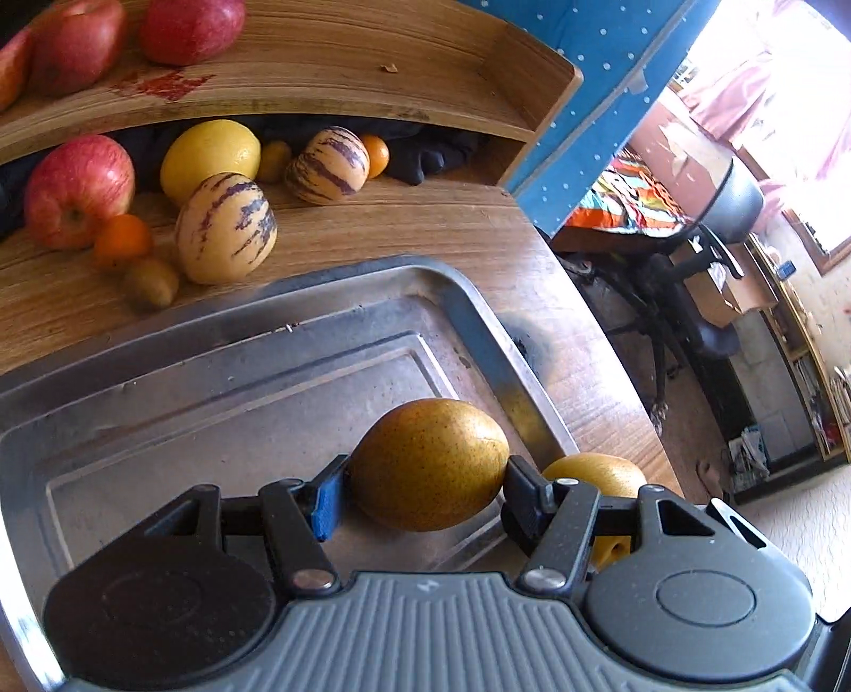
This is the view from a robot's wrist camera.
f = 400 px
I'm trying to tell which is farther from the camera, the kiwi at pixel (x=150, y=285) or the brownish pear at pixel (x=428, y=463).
the kiwi

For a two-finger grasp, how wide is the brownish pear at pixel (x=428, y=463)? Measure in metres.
0.047 m

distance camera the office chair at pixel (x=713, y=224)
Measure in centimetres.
108.0 cm

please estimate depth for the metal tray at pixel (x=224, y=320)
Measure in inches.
6.5 in

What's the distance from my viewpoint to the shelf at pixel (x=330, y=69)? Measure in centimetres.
20.5 cm

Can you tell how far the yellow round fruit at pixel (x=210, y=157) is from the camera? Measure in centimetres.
16.4 cm

